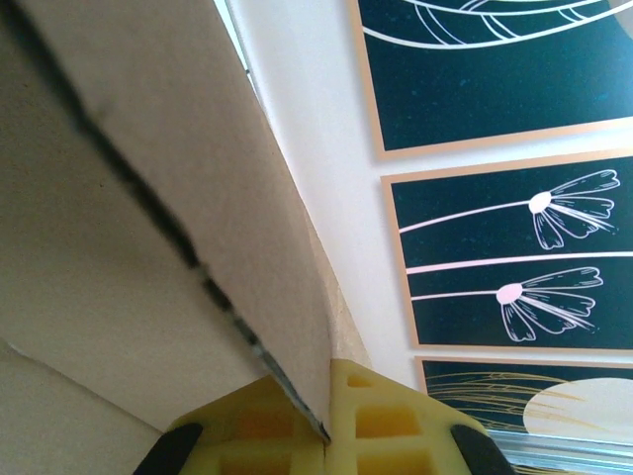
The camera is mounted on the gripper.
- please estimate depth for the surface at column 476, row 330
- 0.597 m.
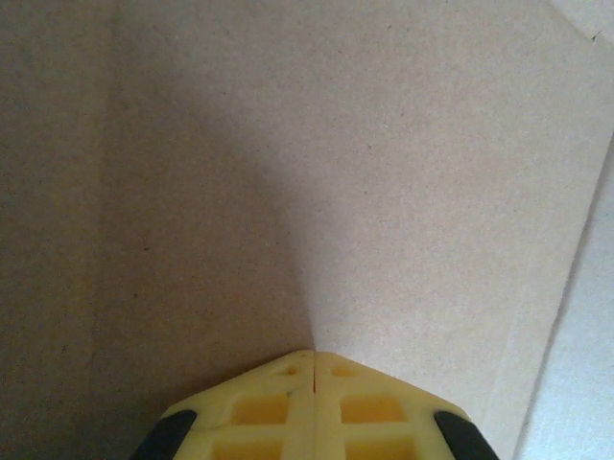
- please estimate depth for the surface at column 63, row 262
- 0.060 m.
